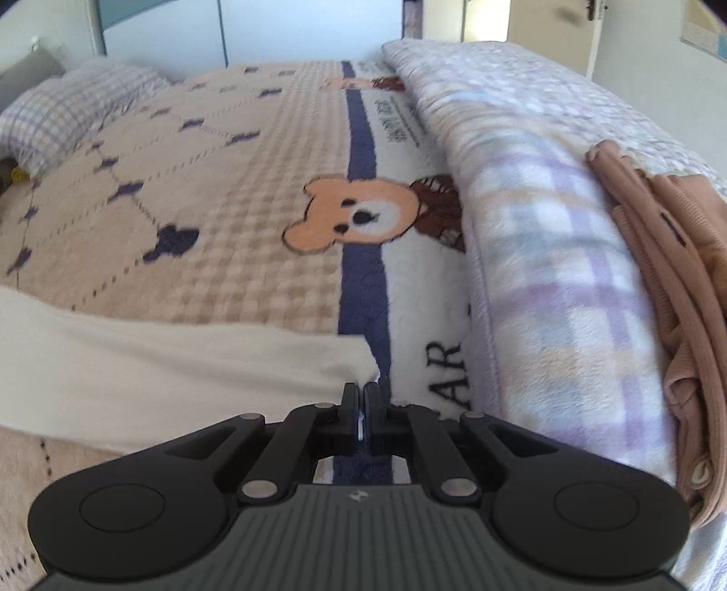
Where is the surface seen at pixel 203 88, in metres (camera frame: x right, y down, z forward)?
(-0.493, -0.697, 0.823)

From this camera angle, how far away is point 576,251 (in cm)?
14.5

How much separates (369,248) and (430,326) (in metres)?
0.092

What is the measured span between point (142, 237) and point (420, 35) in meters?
1.678

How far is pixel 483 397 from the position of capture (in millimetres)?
145

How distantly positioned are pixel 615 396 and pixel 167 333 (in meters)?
0.284

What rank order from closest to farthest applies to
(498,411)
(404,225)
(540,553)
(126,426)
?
(540,553) → (498,411) → (126,426) → (404,225)

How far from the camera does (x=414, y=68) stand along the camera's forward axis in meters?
0.522

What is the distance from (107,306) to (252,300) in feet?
0.505

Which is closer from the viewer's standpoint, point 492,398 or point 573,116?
point 492,398

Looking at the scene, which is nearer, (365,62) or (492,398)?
(492,398)

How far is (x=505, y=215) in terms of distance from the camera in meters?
0.169

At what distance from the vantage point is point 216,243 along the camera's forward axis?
0.300 m

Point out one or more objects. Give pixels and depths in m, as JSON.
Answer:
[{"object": "white cloth", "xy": [150, 364], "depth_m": 0.215}, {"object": "blanket", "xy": [218, 218], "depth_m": 0.323}]

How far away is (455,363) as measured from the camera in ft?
0.682

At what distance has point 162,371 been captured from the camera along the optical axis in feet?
0.694

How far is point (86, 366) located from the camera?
21.0 cm

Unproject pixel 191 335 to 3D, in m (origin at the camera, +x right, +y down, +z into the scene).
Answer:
(-0.125, 0.020, 0.231)
